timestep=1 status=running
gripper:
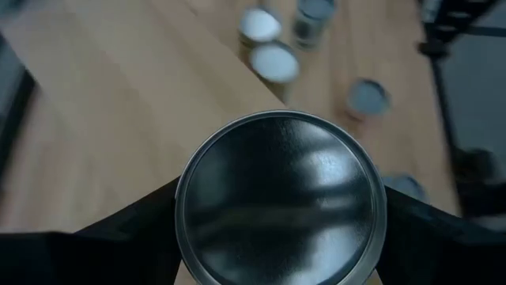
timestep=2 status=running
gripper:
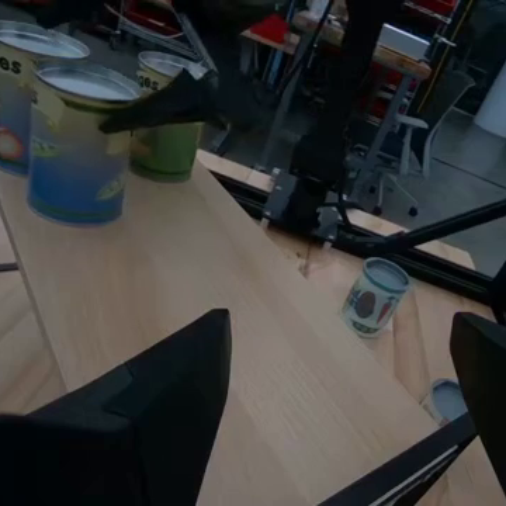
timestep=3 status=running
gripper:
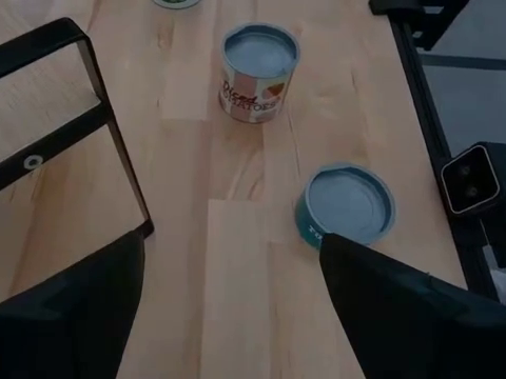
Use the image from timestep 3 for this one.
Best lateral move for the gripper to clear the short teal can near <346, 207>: left.
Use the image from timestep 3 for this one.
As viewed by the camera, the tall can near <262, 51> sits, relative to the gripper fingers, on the right.
